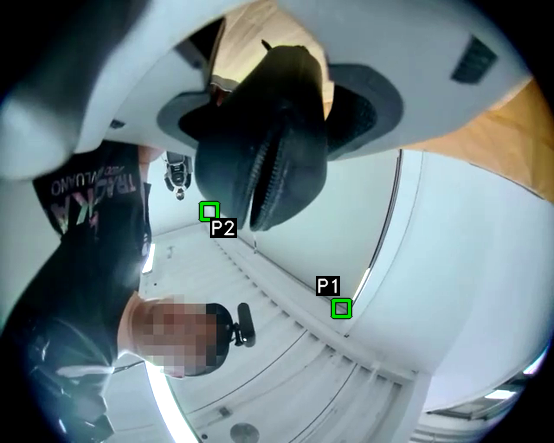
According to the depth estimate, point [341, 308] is 124 centimetres from the camera.
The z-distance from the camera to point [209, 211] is 348 centimetres.
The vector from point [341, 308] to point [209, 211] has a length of 370 centimetres.
